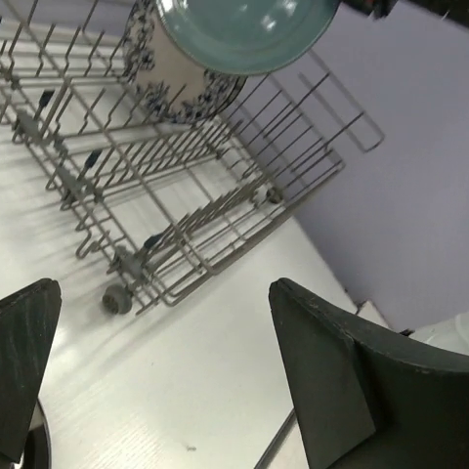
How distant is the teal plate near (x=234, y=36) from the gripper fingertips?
39.3cm
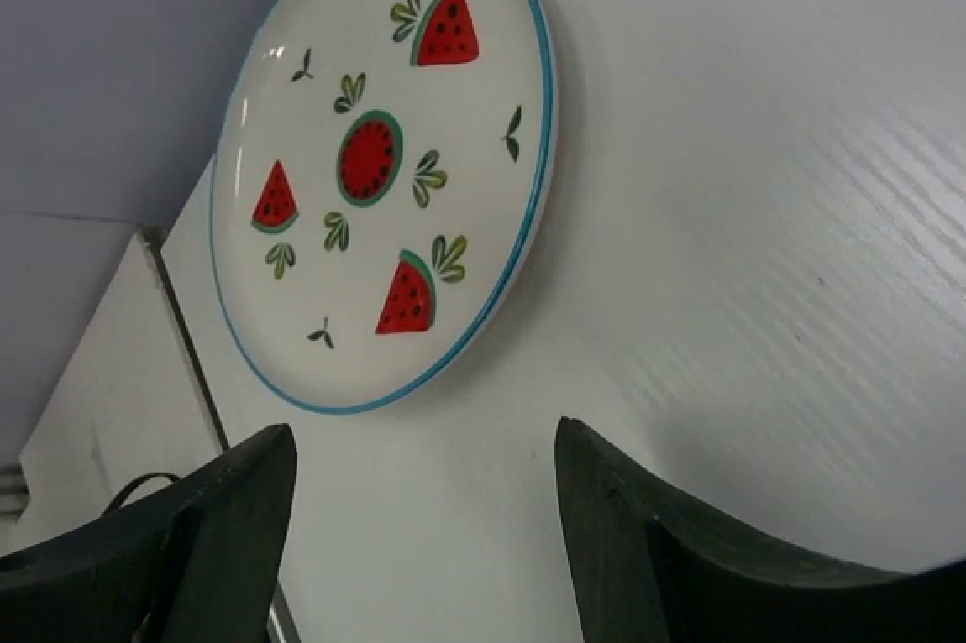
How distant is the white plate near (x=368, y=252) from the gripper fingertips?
14.1cm
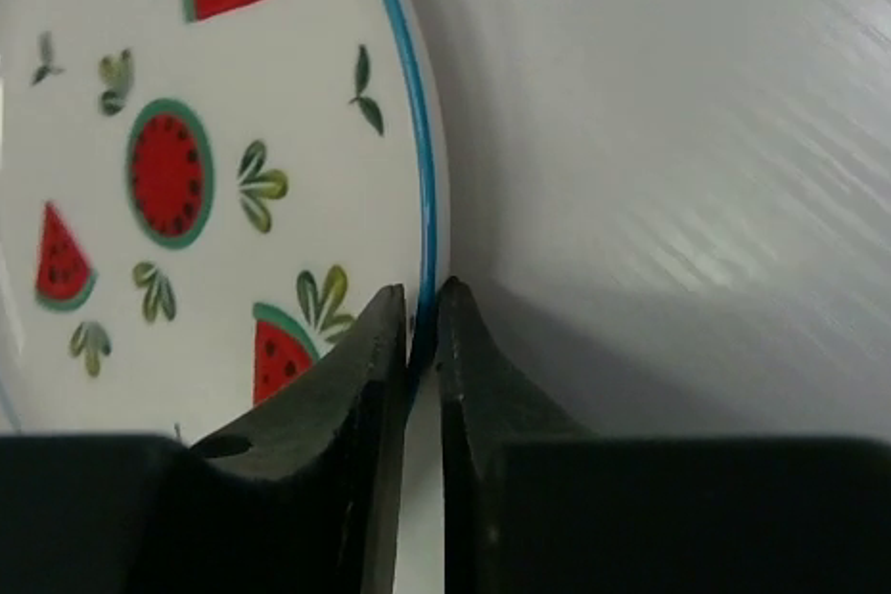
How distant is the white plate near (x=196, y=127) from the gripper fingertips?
9.2cm
